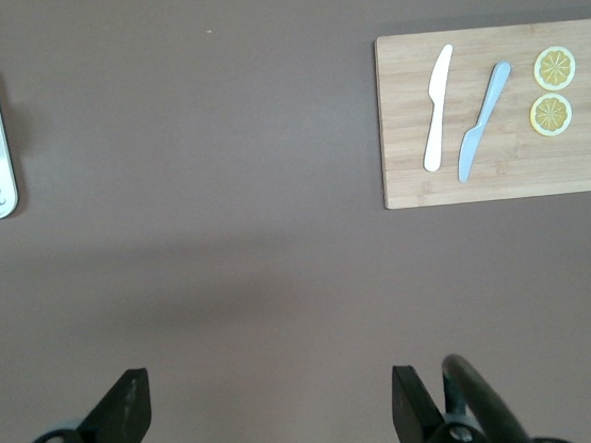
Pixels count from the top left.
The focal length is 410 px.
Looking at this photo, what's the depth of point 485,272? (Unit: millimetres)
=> 615
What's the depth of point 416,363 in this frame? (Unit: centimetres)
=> 63.0
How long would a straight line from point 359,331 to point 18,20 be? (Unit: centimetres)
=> 65.4
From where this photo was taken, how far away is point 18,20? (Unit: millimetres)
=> 565
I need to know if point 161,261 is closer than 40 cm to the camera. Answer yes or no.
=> No.
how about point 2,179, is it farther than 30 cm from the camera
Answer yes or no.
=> Yes.
